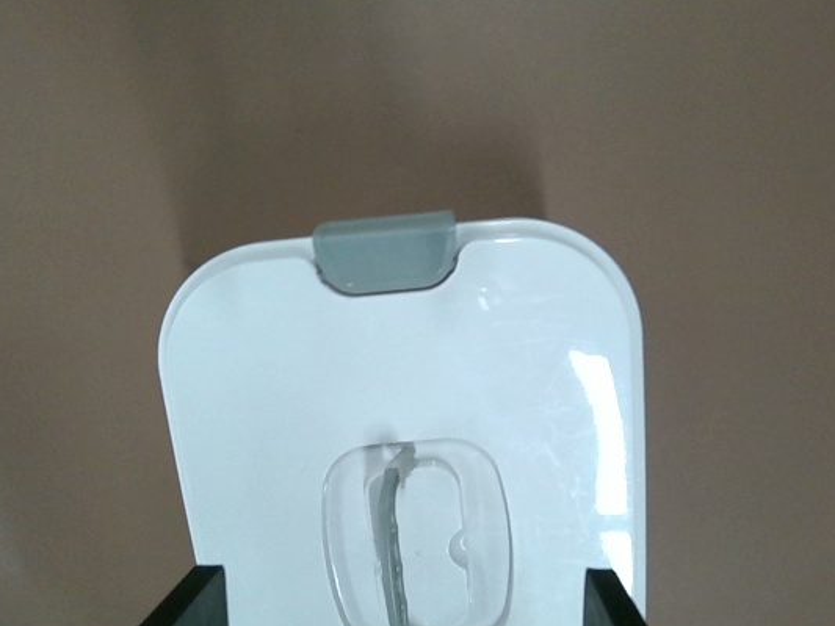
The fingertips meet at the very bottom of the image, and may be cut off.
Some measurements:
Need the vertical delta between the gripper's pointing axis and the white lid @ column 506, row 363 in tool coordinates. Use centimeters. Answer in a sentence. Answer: In the wrist view, the vertical jog that puts the tool tip in line with the white lid is 5.4 cm up.
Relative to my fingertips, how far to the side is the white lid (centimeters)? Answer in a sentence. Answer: The side offset from the fingertips to the white lid works out to 4.0 cm to the right.
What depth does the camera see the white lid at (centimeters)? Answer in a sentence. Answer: The range from the camera to the white lid is 29.2 cm.
